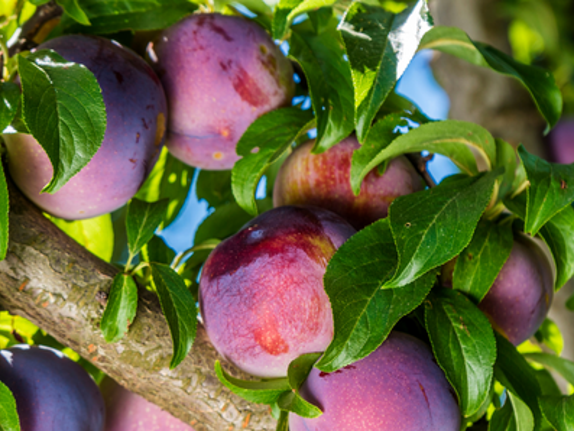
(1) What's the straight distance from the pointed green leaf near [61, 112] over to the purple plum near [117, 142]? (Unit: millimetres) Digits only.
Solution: 34
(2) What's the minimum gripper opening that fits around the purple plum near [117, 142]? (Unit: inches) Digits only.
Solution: 1.9
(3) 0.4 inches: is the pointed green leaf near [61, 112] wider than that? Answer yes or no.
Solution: yes
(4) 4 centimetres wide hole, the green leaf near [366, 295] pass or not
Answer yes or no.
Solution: yes
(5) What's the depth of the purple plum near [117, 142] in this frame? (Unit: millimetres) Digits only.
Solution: 305
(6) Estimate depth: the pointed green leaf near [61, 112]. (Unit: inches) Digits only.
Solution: 10.7
